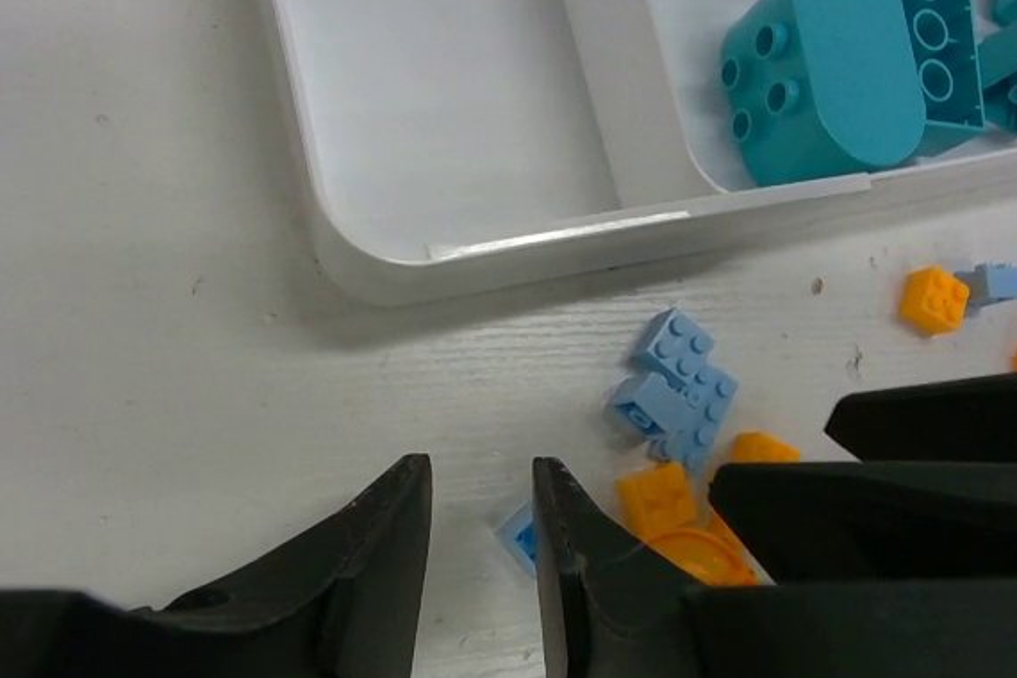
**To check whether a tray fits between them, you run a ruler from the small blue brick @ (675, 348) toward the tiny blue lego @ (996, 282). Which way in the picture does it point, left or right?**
right

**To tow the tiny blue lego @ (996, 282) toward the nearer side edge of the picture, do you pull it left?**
no

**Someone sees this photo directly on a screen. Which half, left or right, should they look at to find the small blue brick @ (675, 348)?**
right

